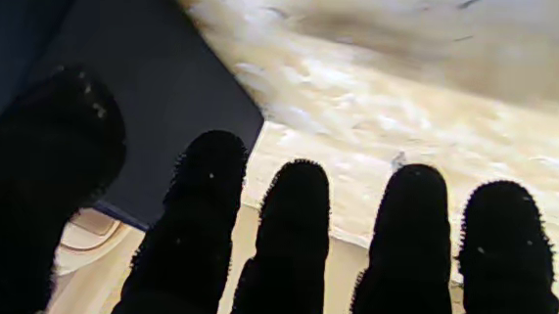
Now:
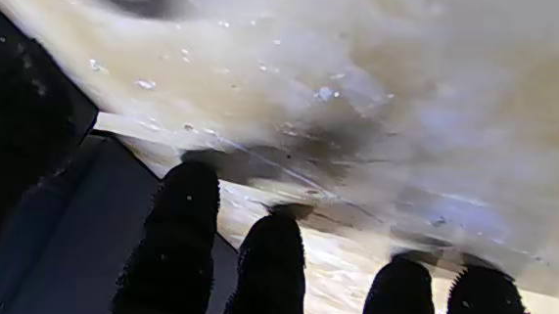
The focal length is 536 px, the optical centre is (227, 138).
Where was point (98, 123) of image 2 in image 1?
out of view
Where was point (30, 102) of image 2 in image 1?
on the gripper
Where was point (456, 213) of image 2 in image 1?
out of view
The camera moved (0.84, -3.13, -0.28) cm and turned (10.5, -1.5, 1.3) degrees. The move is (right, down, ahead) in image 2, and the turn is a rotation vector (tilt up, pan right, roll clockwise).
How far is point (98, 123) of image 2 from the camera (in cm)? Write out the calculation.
Same point in image 1: out of view, so can't triangulate
Estimated depth ≈ 17.8 cm
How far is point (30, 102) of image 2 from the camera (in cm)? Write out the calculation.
Same point in image 1: it moves with the camera, so can't triangulate
Estimated depth ≈ 8.4 cm
